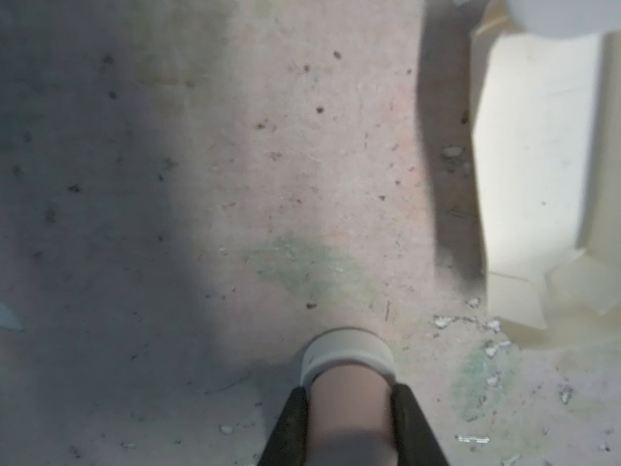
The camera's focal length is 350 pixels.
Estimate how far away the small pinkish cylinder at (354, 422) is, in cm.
8.3
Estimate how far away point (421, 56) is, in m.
0.067
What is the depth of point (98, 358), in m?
0.100
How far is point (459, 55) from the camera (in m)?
0.067
